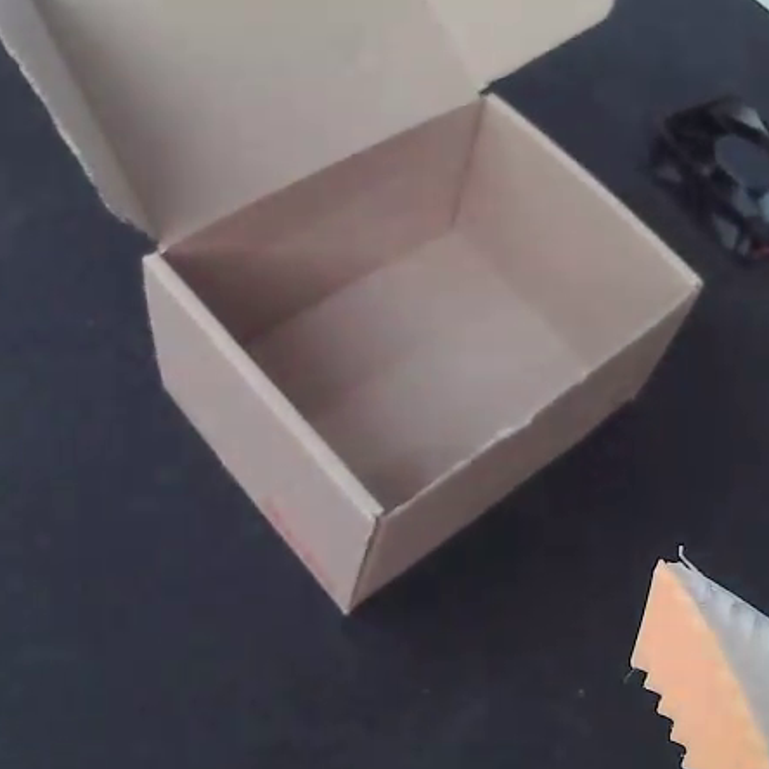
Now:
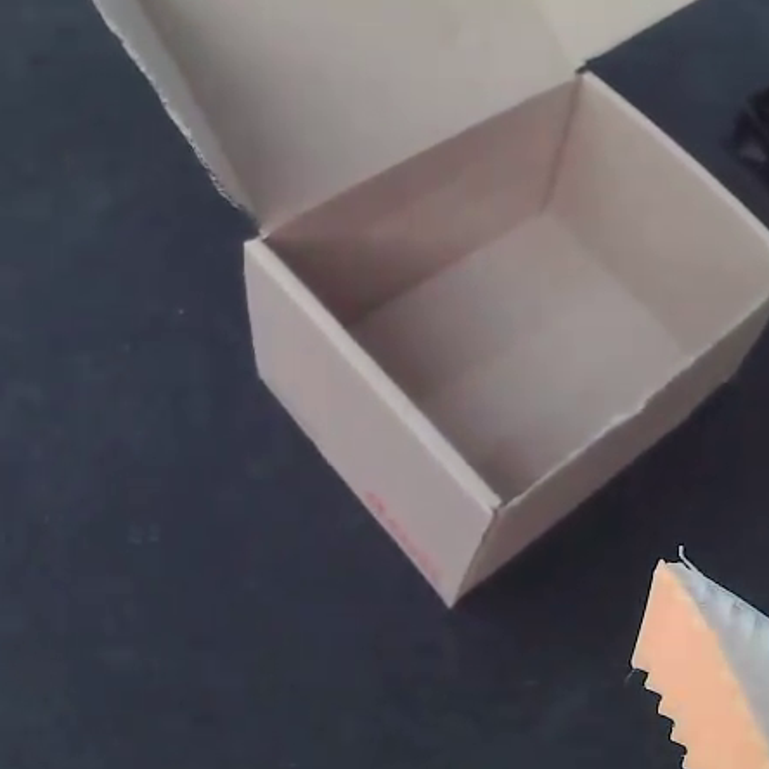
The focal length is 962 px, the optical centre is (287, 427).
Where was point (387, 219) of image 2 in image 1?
[287, 236]
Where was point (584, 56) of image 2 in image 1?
[487, 77]
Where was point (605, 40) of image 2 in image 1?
[510, 62]
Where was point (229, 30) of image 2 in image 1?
[137, 52]
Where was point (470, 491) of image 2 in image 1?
[355, 500]
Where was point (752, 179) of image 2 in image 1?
[665, 198]
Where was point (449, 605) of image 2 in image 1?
[345, 612]
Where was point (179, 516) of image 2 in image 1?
[82, 524]
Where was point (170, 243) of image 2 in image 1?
[81, 259]
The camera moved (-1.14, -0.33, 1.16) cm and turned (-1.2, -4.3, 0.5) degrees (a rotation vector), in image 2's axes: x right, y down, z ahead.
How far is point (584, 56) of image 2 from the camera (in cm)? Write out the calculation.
Match in image 1: (487, 77)
Lens distortion: too large to triangulate
Estimated depth ≈ 35.3 cm
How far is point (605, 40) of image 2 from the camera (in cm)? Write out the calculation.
Match in image 1: (510, 62)
Lens distortion: too large to triangulate
Estimated depth ≈ 34.4 cm
